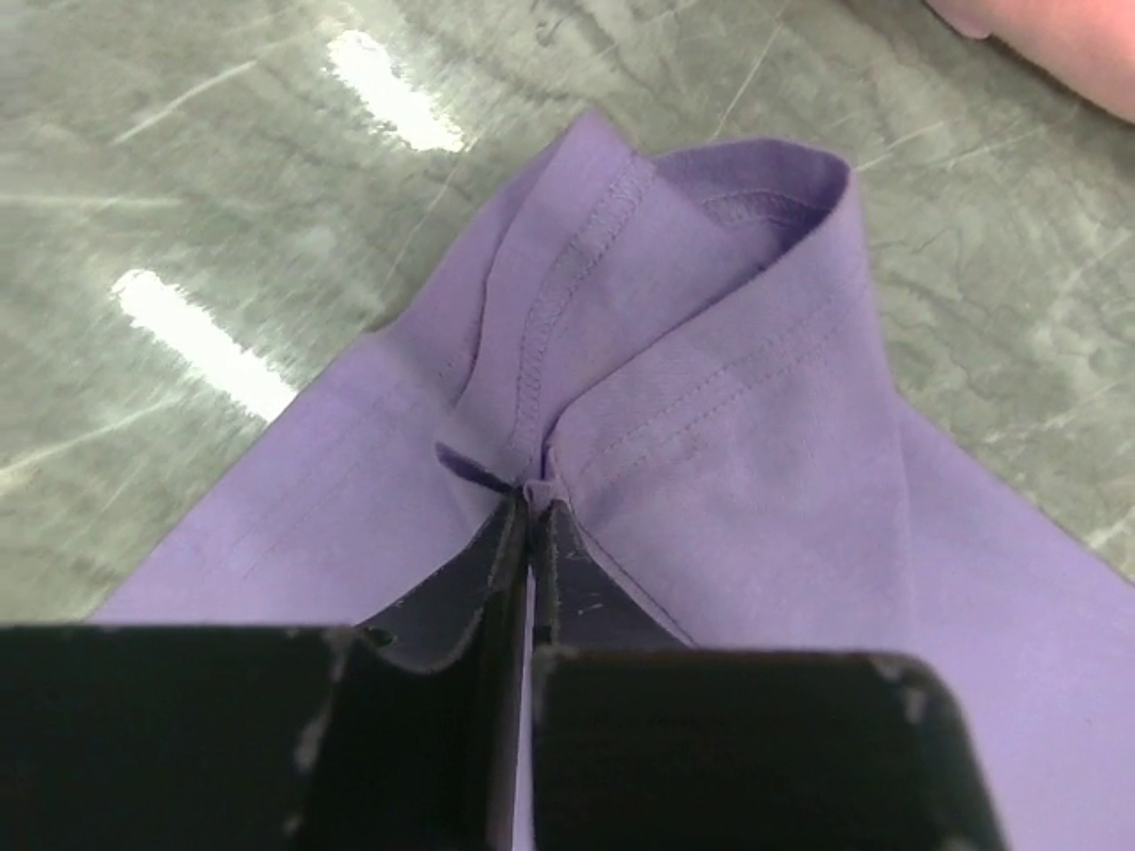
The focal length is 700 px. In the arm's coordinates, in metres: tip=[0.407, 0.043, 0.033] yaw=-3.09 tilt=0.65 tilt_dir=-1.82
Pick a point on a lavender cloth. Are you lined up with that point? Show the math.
Lavender cloth: at (644, 335)
Where the gripper would land if lowered straight down: (527, 490)
Offset right in the picture: about 0.028 m
Offset up in the picture: about 0.036 m
Picture right, in the arm's axes = (cos(yaw), sin(yaw)) = (cos(-3.09), sin(-3.09)) = (-0.999, -0.052)
Picture up, in the arm's axes = (-sin(yaw), cos(yaw)) = (0.052, -0.999)
Move = offset right * picture right + offset up * picture up = 0.028 * (-0.999, -0.052) + 0.036 * (0.052, -0.999) = (-0.026, -0.037) m
Target = tip + move = (0.407, 0.043) + (-0.026, -0.037) = (0.381, 0.006) m
Length of the move = sqrt((-0.026)^2 + (-0.037)^2) = 0.045 m
Lined up (within 0.02 m)? 0.045 >= 0.02, so no
